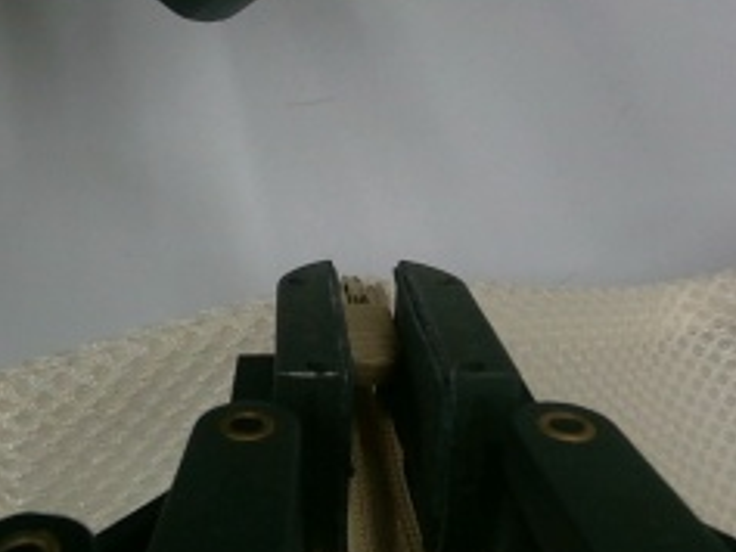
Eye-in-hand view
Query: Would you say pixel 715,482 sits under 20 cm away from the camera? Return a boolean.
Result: True
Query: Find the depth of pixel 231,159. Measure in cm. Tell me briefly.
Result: Pixel 231,159 is at a depth of 17.9 cm.
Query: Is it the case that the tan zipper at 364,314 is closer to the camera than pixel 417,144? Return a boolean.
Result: True
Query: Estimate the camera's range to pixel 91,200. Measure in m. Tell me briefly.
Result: In this image, the depth of pixel 91,200 is roughly 0.172 m.
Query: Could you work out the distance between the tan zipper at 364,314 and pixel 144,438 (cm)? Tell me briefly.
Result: A straight line from the tan zipper at 364,314 to pixel 144,438 would be 4.5 cm long.
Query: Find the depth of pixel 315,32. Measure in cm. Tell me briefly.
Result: The distance between the lens and pixel 315,32 is 19.7 cm.
